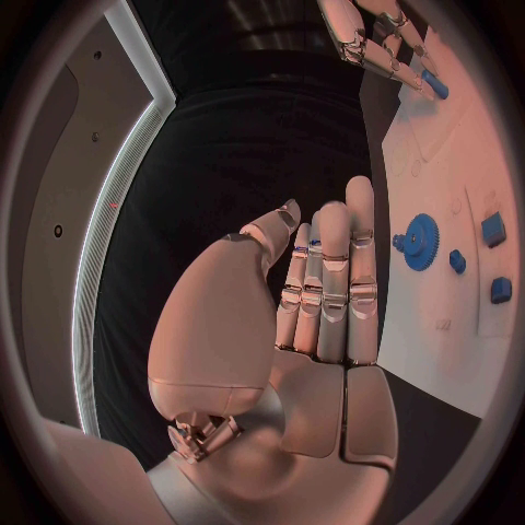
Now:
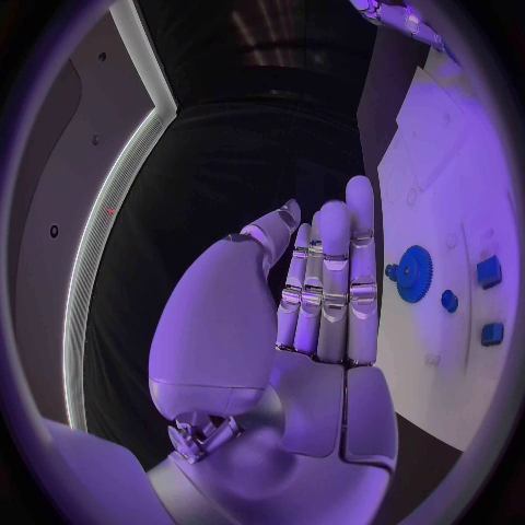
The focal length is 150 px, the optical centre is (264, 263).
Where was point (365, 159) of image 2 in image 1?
[369, 137]
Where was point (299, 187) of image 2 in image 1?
[303, 168]
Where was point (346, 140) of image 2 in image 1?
[349, 121]
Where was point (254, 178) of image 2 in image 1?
[257, 162]
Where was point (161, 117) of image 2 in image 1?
[160, 108]
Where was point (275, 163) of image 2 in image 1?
[278, 146]
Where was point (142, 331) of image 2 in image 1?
[151, 321]
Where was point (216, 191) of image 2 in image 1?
[219, 177]
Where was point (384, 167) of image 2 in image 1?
[388, 143]
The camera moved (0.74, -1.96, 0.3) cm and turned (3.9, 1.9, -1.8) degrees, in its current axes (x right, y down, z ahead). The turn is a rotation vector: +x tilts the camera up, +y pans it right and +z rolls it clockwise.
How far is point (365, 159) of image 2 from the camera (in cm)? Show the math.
Match in image 1: (369, 137)
Lens distortion: too large to triangulate
Depth by eye ≈ 36.5 cm
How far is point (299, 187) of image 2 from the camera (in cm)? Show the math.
Match in image 1: (303, 168)
Lens distortion: too large to triangulate
Depth by eye ≈ 71.9 cm
